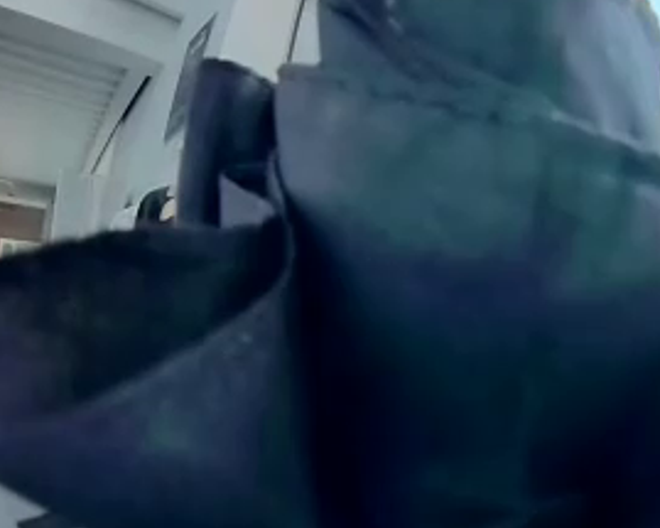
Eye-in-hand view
If you stretched a string from pixel 180,72 straight to pixel 295,11, how long would it be?
1) 1.1 m
2) 0.5 m

2)

How far apart are pixel 307,6 and pixel 376,146 in real space, point to point?
1) 1.6 m
2) 1.0 m
3) 0.6 m

1)

Give the 3D distance separating pixel 288,33 and pixel 197,35.
1) 0.3 m
2) 1.1 m
3) 0.7 m
4) 0.4 m

4)

Estimate how far from the lens pixel 295,11 is.
1) 0.9 m
2) 0.6 m
3) 1.3 m

3)

Camera-to-pixel 197,35 range?
1) 0.9 m
2) 1.4 m

2)

